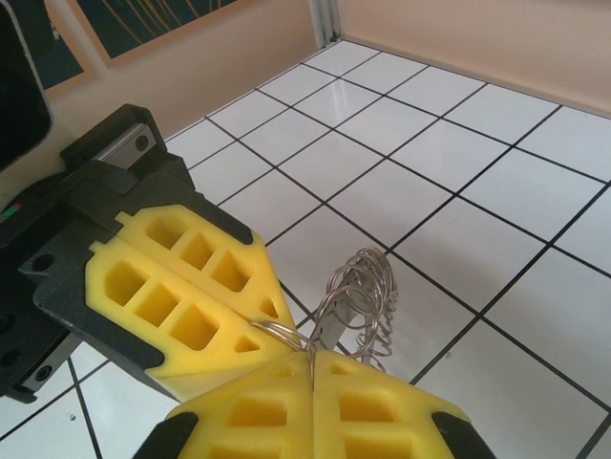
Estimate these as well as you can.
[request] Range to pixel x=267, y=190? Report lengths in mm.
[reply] 461
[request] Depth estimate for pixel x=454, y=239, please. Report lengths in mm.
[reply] 359
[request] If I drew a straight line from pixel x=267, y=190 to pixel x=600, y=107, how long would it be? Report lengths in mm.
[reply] 408
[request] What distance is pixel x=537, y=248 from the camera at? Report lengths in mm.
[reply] 335
